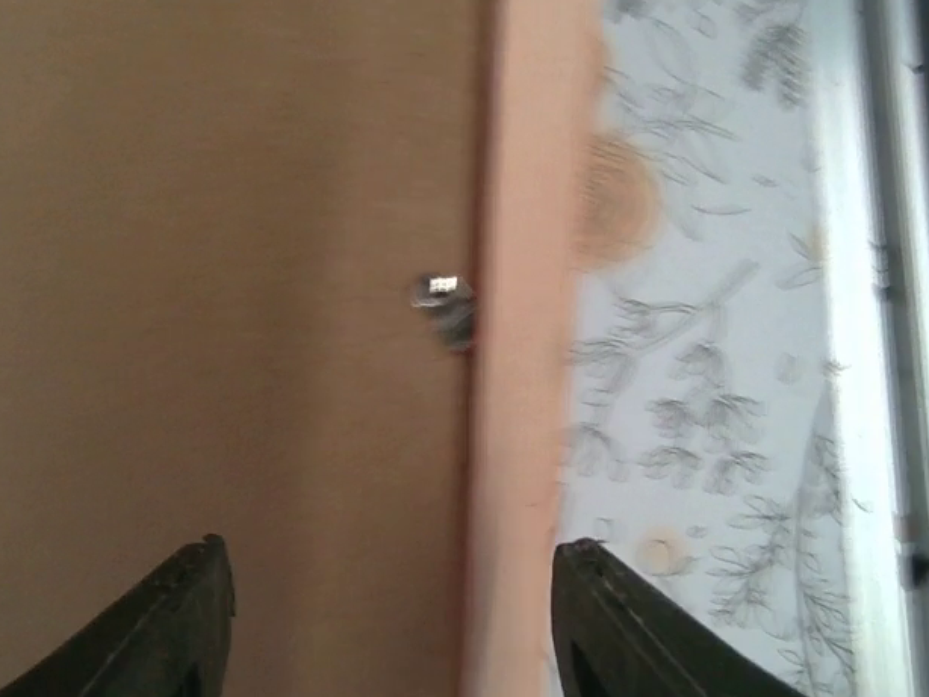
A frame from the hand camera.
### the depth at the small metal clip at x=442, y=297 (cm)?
18

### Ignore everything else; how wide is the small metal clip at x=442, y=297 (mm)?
13

